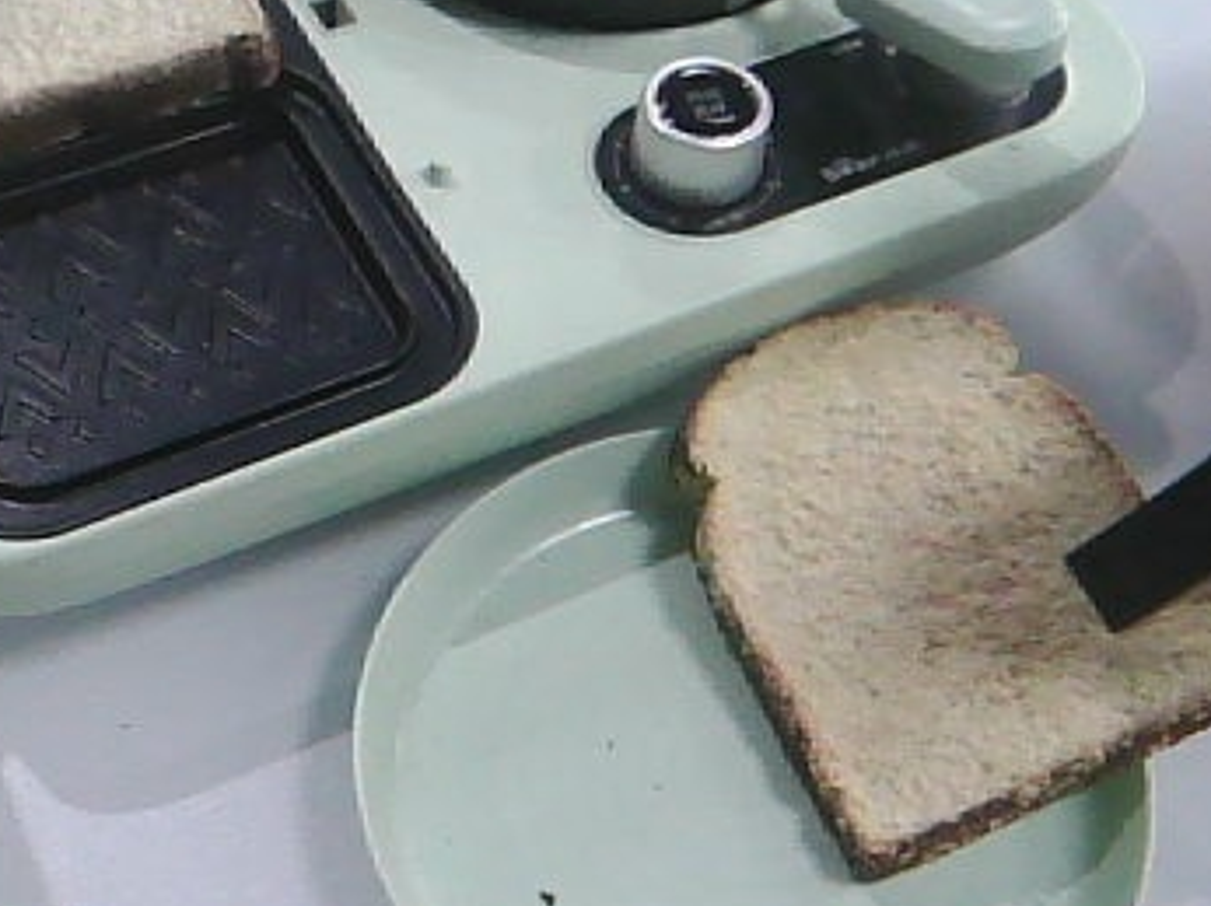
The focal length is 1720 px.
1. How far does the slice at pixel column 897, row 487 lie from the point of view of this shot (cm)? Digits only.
44
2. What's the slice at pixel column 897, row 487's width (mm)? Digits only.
107
